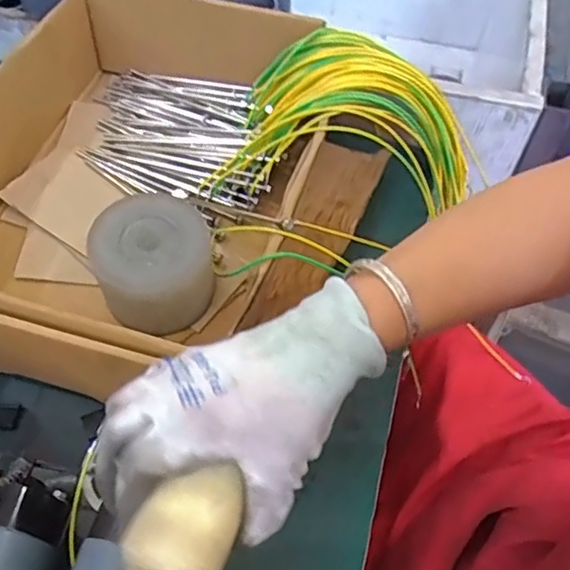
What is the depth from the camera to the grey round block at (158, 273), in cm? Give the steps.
Edges: (157, 193), (157, 336)
Real size parallel to the image plane ≈ 10.7 cm
Size in the image = 336 - 193 = 143 px
Focal length ≈ 580 px
Depth = focal length × real size / size in the image = 580 × 10.7 / 143 = 43.4 cm
